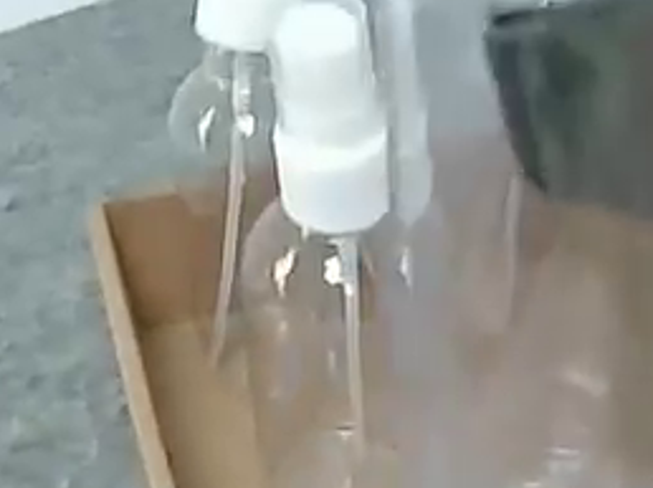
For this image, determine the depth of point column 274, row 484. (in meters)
The depth is 0.271 meters.
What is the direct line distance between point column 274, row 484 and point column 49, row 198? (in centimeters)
Looks like 12.8 centimeters.
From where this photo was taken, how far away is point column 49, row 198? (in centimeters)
Estimated at 34.9 centimeters.
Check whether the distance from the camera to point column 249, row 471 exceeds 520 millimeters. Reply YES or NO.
NO
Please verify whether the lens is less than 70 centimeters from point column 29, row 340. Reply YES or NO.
YES
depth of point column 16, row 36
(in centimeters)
Looks like 42.6 centimeters.
